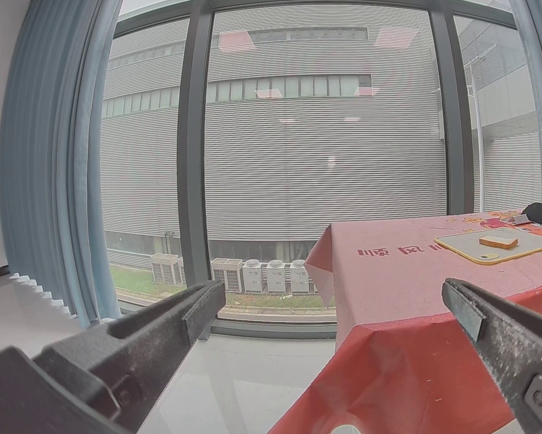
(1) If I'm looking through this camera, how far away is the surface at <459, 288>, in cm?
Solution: Roughly 7.8cm from the viewpoint.
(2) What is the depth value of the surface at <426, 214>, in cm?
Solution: Roughly 111.1cm from the viewpoint.
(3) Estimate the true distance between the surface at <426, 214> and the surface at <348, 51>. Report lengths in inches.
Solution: Somewhere around 40.5in.
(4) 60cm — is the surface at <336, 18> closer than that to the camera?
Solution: No
